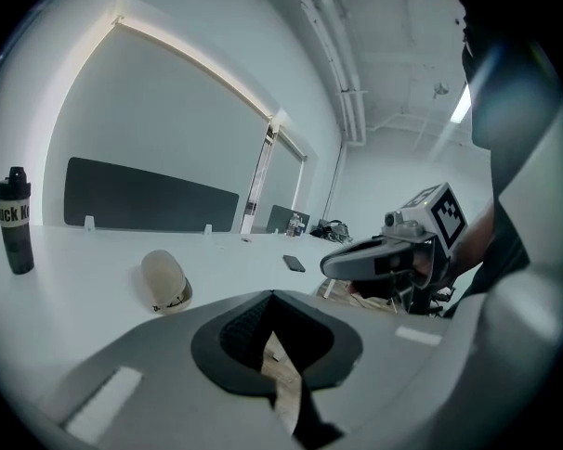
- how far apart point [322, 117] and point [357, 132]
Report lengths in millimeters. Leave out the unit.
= 1381
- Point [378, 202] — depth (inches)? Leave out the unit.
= 101.8
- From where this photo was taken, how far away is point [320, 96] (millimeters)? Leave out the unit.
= 1504
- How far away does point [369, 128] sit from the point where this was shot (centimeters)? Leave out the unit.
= 244.7
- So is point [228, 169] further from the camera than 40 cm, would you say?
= yes
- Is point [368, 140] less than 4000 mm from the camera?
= yes
